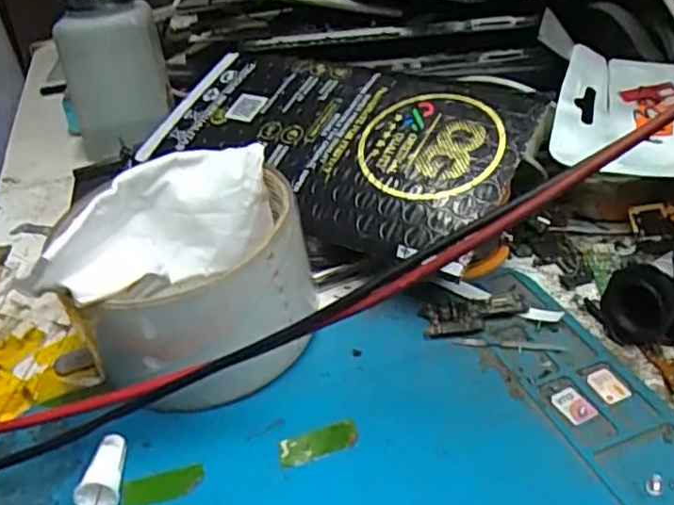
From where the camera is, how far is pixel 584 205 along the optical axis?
10.83 inches

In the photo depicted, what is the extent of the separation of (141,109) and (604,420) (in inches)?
12.29

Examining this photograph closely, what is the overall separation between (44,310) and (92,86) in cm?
17.0

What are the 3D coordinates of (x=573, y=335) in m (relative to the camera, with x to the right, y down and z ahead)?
(0.082, 0.029, 0.222)

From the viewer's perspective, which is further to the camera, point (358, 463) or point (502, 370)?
point (502, 370)

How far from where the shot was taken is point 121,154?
0.375 metres

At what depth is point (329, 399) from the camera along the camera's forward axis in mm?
212

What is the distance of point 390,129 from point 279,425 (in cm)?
12.3

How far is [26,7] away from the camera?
1.071 metres

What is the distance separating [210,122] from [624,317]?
0.643 ft

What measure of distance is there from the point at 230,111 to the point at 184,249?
101 mm

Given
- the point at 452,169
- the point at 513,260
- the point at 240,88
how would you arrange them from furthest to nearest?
the point at 240,88
the point at 513,260
the point at 452,169

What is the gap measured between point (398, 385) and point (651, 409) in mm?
77

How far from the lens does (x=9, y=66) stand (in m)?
1.235

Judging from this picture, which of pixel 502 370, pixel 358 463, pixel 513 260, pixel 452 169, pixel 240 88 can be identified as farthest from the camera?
pixel 240 88

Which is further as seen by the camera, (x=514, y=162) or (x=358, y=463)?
(x=514, y=162)

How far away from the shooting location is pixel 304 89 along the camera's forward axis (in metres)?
0.290

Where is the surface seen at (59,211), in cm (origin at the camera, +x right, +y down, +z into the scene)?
(-15.1, -2.2, 35.2)

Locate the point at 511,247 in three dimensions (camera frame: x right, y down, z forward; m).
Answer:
(0.073, -0.002, 0.266)

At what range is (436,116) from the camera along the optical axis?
0.837ft

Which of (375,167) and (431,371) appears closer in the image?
(431,371)

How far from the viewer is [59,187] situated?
37.4cm

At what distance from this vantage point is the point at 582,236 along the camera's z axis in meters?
0.271
